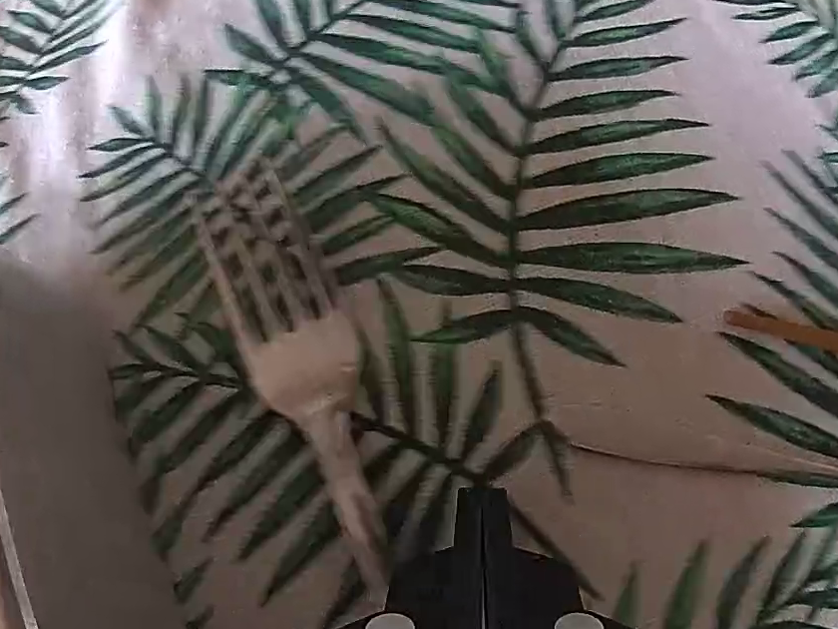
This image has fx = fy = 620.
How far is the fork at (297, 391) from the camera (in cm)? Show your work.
Real span ≈ 2.3 cm
Opposite edges: (265, 404), (358, 368)
Apparent span = √((358 - 265)² + (404 - 368)²) = 100 px
Distance = focal length · real span / apparent span = 620 · 2.3 / 100 = 14.3 cm
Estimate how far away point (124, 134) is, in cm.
15.0
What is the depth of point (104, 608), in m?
0.092
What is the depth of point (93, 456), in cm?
11.1
